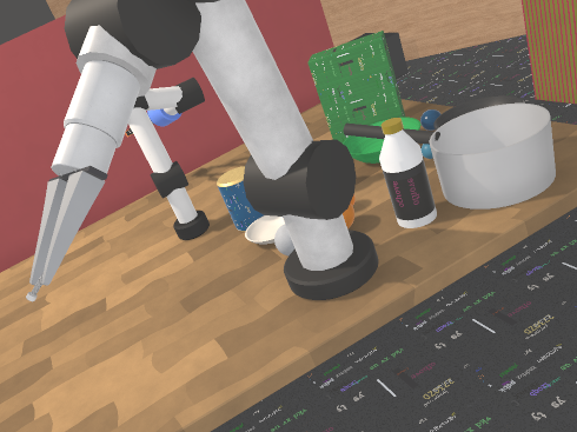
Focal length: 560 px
How far is the bottle seen at (406, 177) from me, looking through this camera? Tell me briefly. -> About 87.0 cm from the camera.
Is pixel (539, 185) nearer to the point the photo was taken from than the box seen at (356, 84)? (Y/N) -> Y
Depth of pixel (224, 183) from the viewer? Tell me briefly. -> About 105.8 cm.
